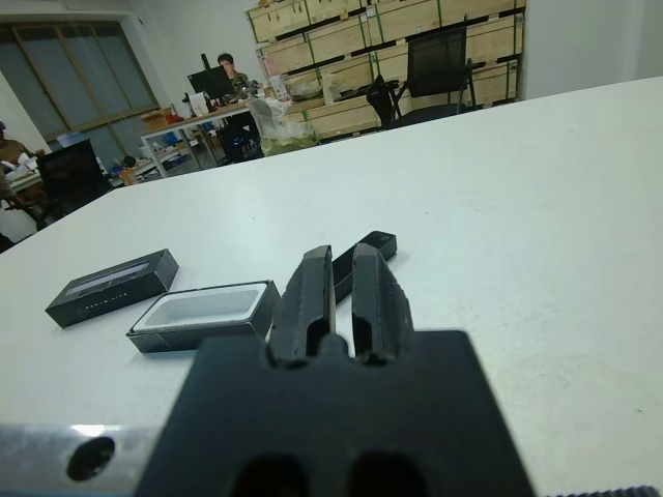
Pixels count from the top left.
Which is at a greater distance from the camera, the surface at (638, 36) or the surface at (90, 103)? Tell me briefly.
The surface at (90, 103), I'd say.
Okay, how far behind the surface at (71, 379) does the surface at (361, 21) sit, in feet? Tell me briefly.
Around 7.6 feet deeper.
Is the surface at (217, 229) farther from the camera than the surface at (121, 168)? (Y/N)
N
